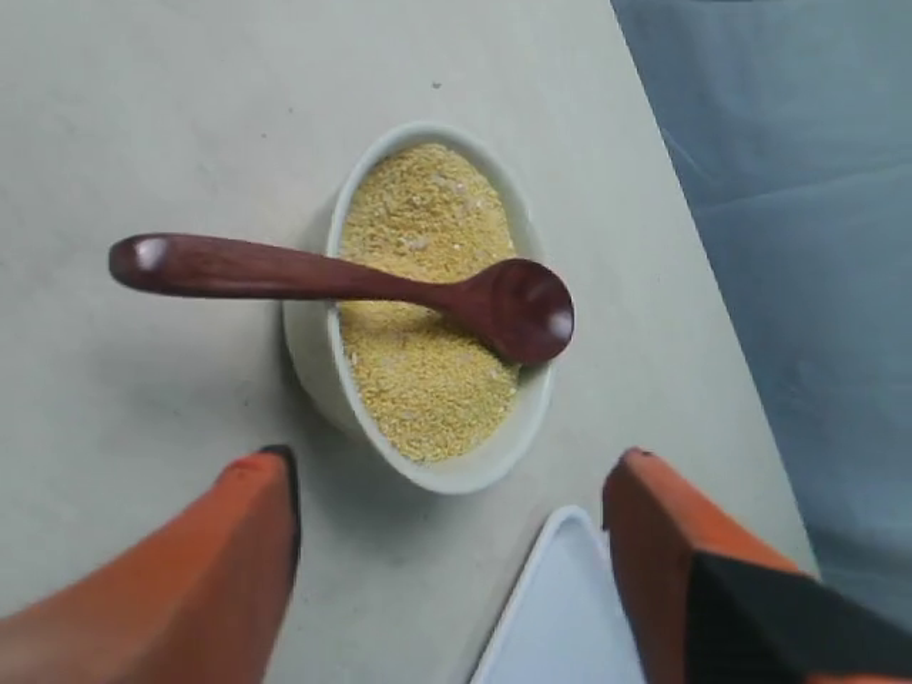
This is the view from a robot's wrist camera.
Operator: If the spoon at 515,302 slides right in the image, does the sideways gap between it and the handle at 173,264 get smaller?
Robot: No.
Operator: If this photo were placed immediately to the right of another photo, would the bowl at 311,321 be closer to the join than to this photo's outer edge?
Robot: Yes.
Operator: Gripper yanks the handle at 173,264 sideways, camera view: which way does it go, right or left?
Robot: Right.
